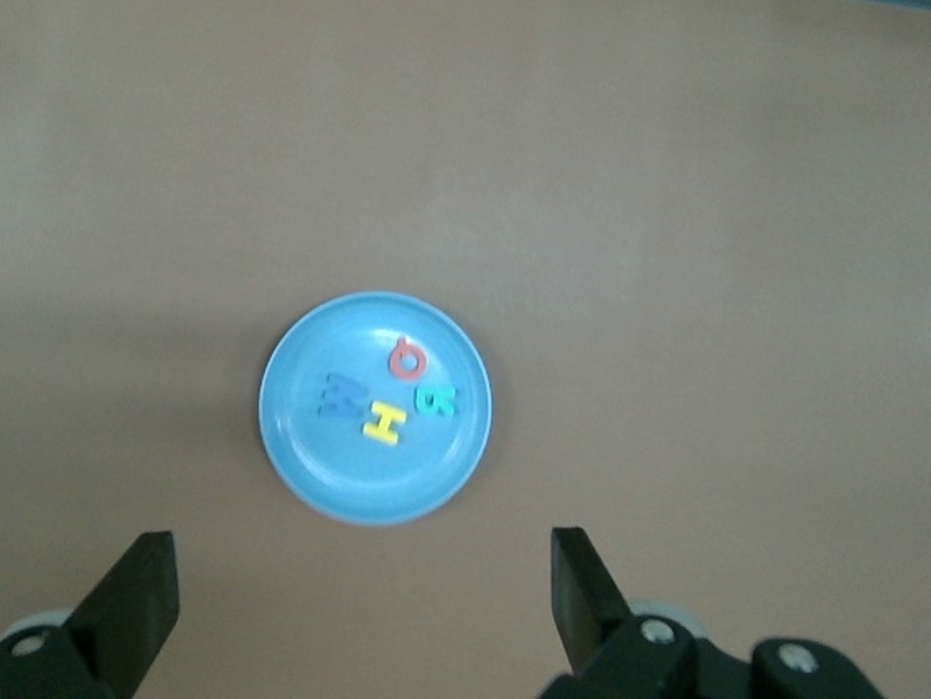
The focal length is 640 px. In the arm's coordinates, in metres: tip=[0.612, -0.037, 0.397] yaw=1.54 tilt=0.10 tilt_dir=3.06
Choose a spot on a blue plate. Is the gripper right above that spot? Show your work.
Blue plate: pixel (376, 389)
Where the gripper would land: (388, 368)
Error right in the picture ≈ -0.011 m
Error up in the picture ≈ -0.018 m
Picture right, in the arm's axes = (cos(yaw), sin(yaw)) = (cos(1.54), sin(1.54)) = (0.031, 1.000)
Picture up, in the arm's axes = (-sin(yaw), cos(yaw)) = (-1.000, 0.031)
Move = error right × picture right + error up × picture up = -0.011 × (0.031, 1.000) + (-0.018) × (-1.000, 0.031) = (0.018, -0.012) m
New position = tip + move = (0.612, -0.037) + (0.018, -0.012) = (0.630, -0.049) m
Distance to move = √(0.018² + (-0.012)²) = 0.022 m
Lined up (within 0.02 m)? 0.022 ≥ 0.02, so no
